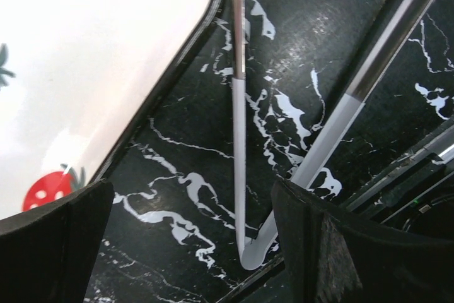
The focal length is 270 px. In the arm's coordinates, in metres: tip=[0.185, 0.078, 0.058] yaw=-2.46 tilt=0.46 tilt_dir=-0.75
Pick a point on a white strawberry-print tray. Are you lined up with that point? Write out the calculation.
White strawberry-print tray: at (53, 64)
Where the gripper would land: (198, 148)
Gap right in the image: about -0.092 m
Gap up in the image: about 0.057 m
Image right, in the arm's axes = (cos(yaw), sin(yaw)) = (cos(-2.46), sin(-2.46)) = (-0.777, -0.630)
Image up, in the arm's axes = (-sin(yaw), cos(yaw)) = (0.630, -0.777)
Move = gap right * image right + gap up * image up = -0.092 * (-0.777, -0.630) + 0.057 * (0.630, -0.777) = (0.107, 0.014) m
New position = tip + move = (0.185, 0.078) + (0.107, 0.014) = (0.292, 0.092) m
Distance to move = sqrt(0.107^2 + 0.014^2) = 0.108 m
Lined up (within 0.02 m)? 0.108 >= 0.02, so no
